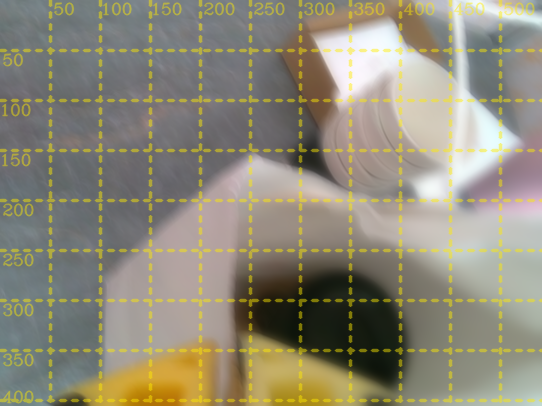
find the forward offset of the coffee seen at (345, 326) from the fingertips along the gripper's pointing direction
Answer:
12 centimetres along the approach axis.
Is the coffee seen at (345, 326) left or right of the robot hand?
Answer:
For the coffee seen at (345, 326), it's right.
